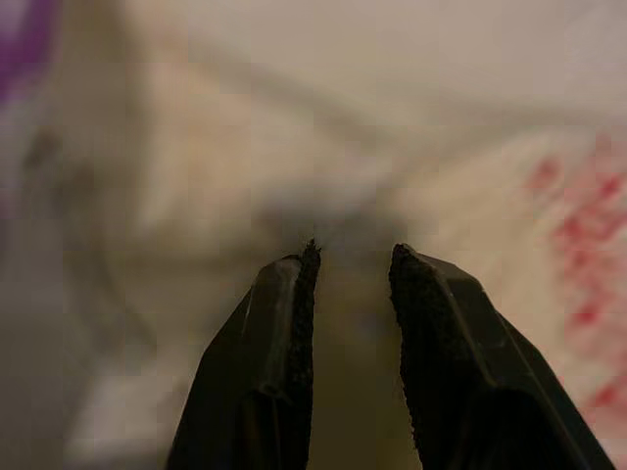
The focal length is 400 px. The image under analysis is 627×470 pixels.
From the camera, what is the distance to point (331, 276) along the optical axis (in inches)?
4.00

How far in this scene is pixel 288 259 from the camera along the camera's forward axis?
0.305ft

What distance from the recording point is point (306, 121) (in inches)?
3.97

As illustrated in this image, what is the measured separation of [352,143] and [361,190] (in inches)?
0.49

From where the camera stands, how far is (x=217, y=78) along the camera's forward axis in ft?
0.309

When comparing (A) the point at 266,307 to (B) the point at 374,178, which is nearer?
(A) the point at 266,307

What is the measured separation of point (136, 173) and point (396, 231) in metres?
0.068

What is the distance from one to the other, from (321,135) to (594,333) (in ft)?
0.310

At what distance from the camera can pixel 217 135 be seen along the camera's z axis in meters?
0.096

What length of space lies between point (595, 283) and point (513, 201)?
33 mm

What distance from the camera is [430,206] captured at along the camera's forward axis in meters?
0.109

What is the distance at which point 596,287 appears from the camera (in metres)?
0.112

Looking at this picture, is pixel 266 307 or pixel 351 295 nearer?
pixel 266 307

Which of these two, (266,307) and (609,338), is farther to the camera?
(609,338)

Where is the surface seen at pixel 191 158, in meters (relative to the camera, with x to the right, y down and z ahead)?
(-0.030, -0.018, 0.095)

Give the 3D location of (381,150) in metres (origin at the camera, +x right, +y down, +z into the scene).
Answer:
(0.018, -0.021, 0.105)

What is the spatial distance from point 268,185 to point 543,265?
0.081 meters

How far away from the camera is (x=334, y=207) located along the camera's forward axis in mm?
104

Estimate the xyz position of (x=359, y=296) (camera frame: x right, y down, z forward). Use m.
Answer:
(0.011, 0.017, 0.102)

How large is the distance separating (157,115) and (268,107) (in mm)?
27

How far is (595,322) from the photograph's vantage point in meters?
0.112
